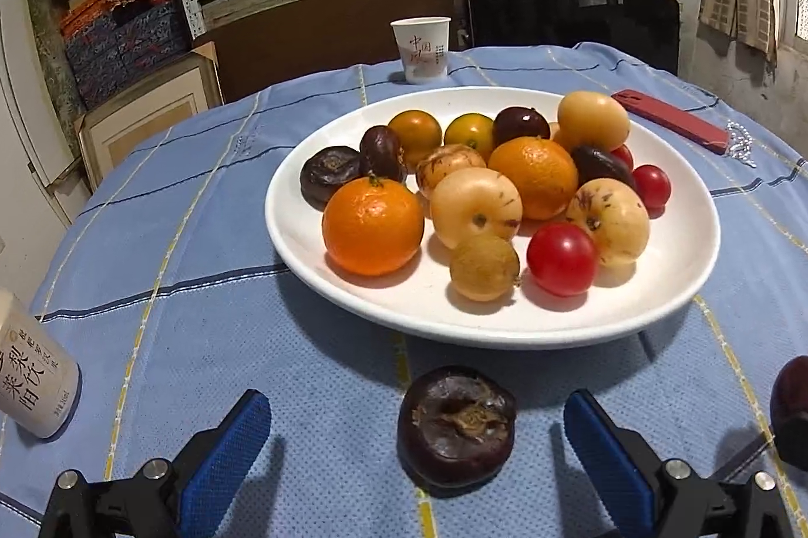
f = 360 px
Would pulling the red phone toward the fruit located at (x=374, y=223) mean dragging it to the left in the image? yes
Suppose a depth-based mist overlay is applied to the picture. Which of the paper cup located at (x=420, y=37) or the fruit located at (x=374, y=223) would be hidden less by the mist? the fruit
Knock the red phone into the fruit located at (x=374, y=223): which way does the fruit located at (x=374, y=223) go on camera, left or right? left
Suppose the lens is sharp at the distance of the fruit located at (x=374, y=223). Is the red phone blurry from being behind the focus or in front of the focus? behind the focus
